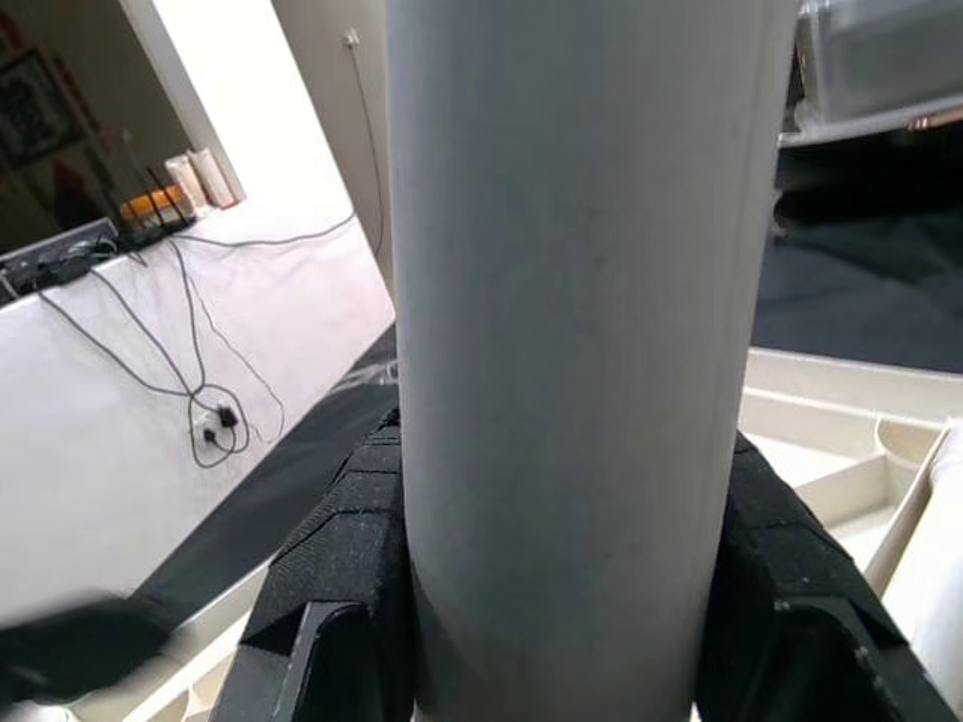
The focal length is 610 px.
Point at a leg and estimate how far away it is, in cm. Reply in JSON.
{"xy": [581, 301], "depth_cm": 5.3}
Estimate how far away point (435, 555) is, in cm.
6.2
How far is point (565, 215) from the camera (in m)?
0.052
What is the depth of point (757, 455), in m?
0.078
